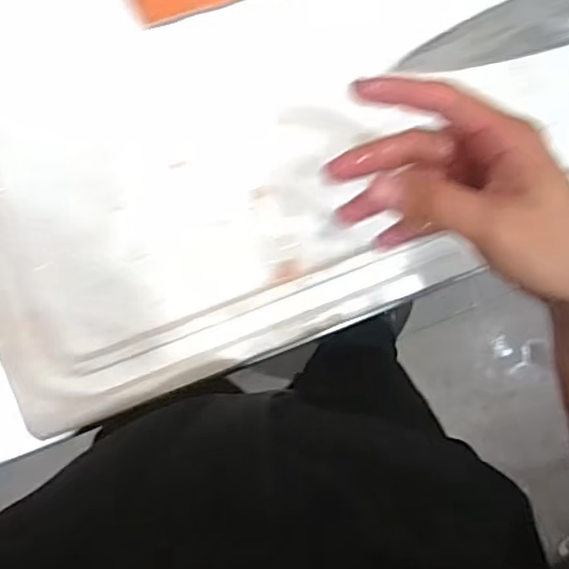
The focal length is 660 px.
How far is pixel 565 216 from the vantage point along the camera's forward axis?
0.956ft

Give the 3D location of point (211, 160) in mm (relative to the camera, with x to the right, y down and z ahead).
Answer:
(-48, -85, 439)

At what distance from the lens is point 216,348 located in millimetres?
447

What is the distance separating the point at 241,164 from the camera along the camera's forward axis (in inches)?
17.39

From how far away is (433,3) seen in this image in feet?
1.528

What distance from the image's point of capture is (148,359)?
441 mm

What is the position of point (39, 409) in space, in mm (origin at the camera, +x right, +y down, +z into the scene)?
(-153, 76, 424)

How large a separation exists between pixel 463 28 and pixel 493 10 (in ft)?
0.081

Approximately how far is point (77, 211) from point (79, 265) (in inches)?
1.39

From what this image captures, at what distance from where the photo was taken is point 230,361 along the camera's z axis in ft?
1.473

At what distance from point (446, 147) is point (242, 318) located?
0.616ft

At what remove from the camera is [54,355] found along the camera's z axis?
0.428 metres

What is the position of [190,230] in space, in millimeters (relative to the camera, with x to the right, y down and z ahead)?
(-62, -38, 440)

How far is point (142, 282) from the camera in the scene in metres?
0.438

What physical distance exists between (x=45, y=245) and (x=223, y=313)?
0.122m

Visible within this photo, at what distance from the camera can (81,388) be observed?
43.1cm
